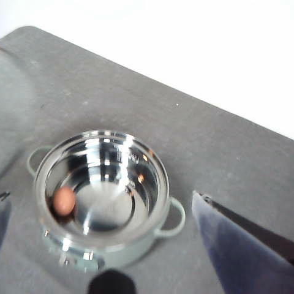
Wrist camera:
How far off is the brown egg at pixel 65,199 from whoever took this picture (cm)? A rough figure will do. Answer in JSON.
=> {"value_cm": 51}
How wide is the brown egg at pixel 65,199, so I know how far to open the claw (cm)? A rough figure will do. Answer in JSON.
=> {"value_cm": 4}
